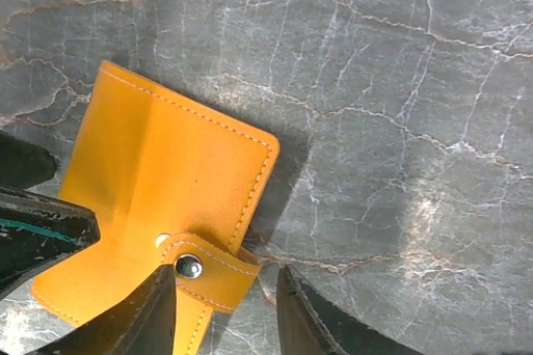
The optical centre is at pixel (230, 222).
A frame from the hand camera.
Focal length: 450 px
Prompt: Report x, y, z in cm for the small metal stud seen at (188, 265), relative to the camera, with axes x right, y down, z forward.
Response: (-1.5, 1.5, 15.9)

